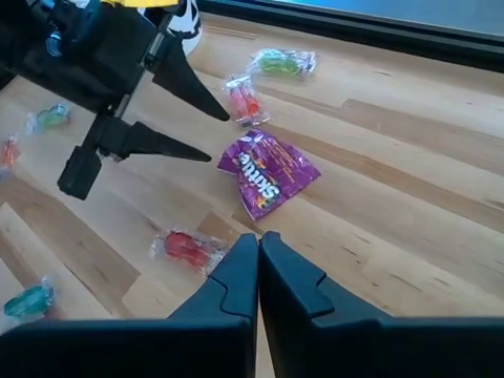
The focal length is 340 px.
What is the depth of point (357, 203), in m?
0.278
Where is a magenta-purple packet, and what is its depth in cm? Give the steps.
Location: (274, 169)
Endpoints: (239, 188), (292, 147)
Span in pixels = sqrt((292 - 239)^2 + (188 - 147)^2) = 67 px
Real span: about 6.3 cm
Distance from the camera = focal length * real span / span in pixels = 340 * 6.3 / 67 = 32.0 cm
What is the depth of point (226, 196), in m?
0.321
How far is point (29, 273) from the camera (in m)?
0.352
